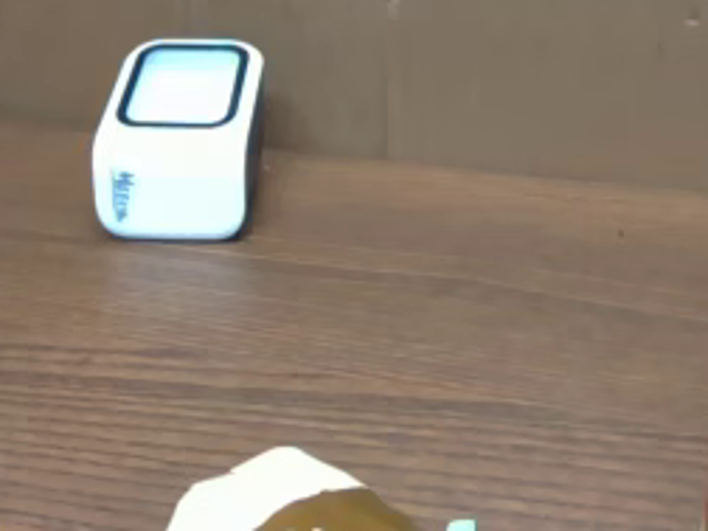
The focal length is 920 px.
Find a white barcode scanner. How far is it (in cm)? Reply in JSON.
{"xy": [178, 139], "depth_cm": 52.4}
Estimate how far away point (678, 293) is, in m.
0.49
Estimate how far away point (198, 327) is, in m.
0.46
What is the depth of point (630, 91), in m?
0.59
